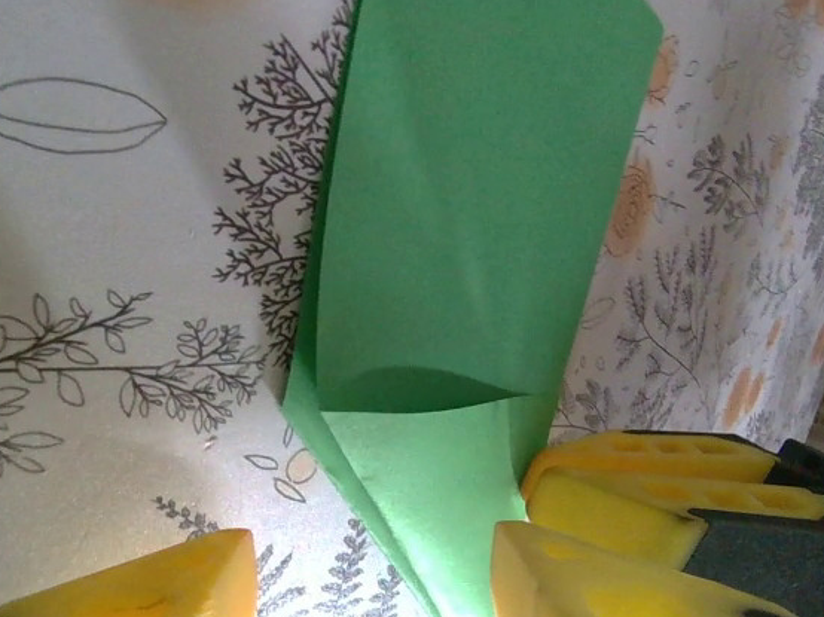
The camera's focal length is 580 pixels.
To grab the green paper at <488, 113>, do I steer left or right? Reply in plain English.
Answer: To bring the tool in line with the green paper at <488, 113>, nudge it right.
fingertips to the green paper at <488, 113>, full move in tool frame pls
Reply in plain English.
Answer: The fingertips will meet the green paper at <488, 113> after a gripper-frame move of 2.3 centimetres to the right, 6.2 centimetres up and 5.5 centimetres forward.
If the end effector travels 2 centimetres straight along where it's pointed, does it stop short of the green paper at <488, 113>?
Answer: yes
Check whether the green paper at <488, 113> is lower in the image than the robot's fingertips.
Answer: No.
